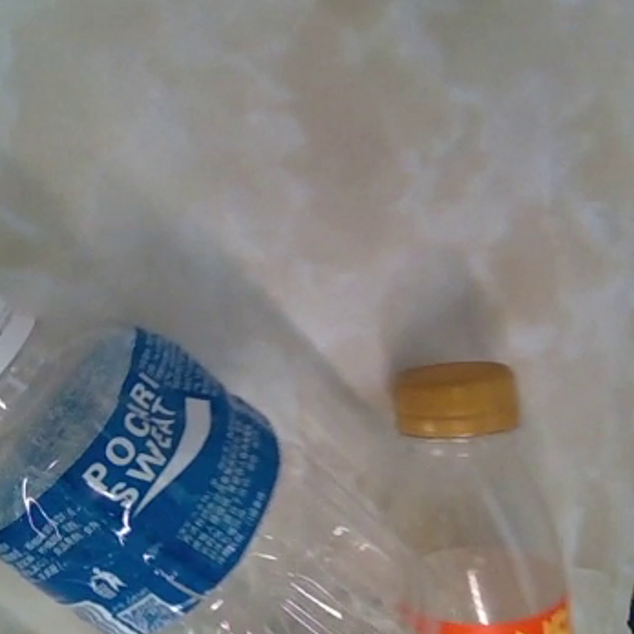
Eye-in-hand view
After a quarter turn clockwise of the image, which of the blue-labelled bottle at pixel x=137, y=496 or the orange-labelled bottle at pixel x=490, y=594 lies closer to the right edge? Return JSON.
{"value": "the blue-labelled bottle"}

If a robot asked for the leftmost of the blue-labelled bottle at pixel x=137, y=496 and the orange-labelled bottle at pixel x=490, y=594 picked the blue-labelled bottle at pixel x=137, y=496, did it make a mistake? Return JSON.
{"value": "no"}

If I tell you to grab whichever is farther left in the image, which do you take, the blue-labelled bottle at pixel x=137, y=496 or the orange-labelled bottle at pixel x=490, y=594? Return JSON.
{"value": "the blue-labelled bottle"}

